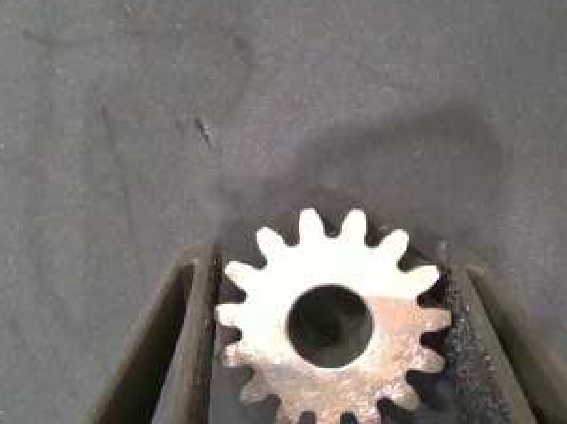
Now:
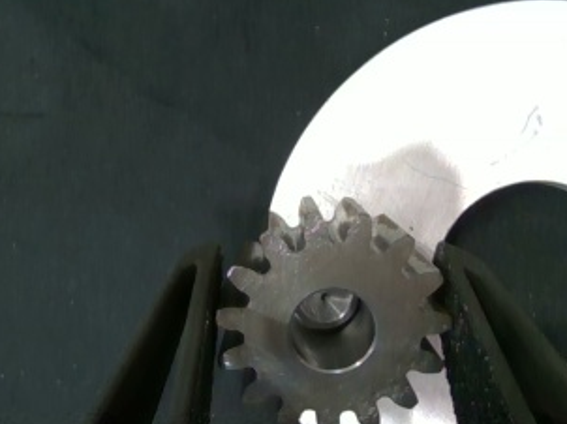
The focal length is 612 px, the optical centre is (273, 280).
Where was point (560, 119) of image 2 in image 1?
out of view
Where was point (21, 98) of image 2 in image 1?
out of view
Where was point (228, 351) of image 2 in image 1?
on the gripper
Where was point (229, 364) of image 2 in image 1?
on the gripper
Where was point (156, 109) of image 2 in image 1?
out of view
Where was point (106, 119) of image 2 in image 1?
out of view
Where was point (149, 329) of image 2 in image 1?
on the gripper
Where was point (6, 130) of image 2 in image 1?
out of view
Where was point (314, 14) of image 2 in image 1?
out of view
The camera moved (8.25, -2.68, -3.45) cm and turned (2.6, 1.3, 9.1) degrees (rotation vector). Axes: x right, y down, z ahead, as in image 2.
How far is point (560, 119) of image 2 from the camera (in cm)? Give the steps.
Match in image 1: out of view, so can't triangulate
Depth by eye ≈ 14.7 cm
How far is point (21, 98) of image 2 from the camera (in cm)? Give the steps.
Match in image 1: out of view, so can't triangulate
Depth by eye ≈ 15.6 cm
